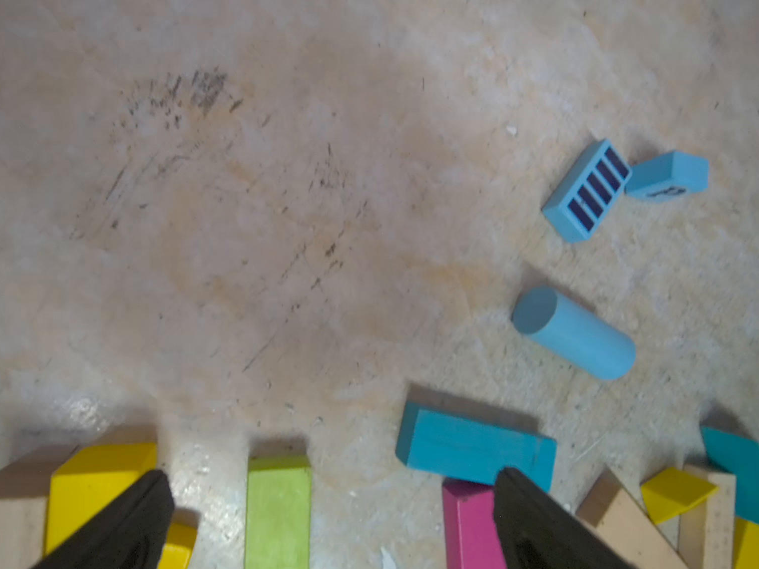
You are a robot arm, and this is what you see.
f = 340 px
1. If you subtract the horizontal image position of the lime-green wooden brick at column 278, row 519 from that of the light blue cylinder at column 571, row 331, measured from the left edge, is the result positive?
yes
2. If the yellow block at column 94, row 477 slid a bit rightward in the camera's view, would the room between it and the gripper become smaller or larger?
smaller
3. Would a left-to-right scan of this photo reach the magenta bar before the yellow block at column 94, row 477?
no
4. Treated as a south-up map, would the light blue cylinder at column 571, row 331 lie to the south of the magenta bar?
yes
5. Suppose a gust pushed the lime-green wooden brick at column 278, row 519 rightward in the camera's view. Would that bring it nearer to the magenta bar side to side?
yes
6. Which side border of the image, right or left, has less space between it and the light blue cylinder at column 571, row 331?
right
